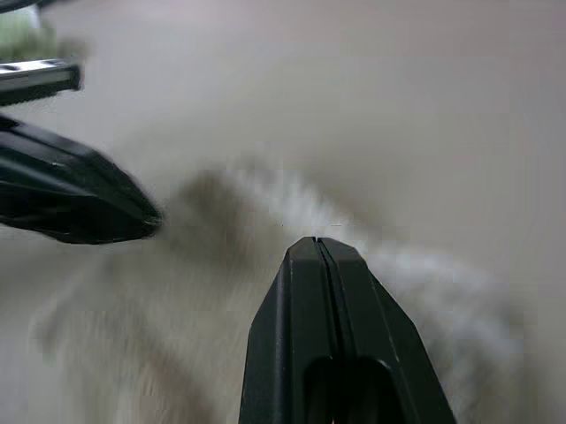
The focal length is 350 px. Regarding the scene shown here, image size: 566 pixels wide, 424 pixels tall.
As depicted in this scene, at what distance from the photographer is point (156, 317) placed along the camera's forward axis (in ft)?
0.519

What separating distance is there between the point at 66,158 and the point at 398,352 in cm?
12.4

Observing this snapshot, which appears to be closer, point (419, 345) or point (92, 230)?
point (419, 345)

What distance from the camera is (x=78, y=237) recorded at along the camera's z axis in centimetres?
12.2

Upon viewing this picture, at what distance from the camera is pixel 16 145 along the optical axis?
0.406 ft

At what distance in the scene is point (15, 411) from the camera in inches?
6.10

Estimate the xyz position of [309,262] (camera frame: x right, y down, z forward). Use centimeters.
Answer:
(0.7, 1.1, 7.5)

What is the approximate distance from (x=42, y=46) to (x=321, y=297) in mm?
513

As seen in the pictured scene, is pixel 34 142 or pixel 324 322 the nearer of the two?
pixel 324 322

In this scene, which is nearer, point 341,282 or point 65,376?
point 341,282

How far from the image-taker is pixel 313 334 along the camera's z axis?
6.0cm

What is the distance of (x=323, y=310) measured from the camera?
0.212ft

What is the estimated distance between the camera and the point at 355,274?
7.2cm

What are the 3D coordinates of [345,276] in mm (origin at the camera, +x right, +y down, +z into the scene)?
(14, 13, 71)

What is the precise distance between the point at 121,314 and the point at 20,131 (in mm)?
89

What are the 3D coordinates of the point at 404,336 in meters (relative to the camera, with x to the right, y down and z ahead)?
(0.023, 0.023, 0.063)

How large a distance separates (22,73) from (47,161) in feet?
0.209

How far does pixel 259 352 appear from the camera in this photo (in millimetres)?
62

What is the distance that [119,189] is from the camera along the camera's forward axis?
0.402 feet

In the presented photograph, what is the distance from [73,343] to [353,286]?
0.152 metres
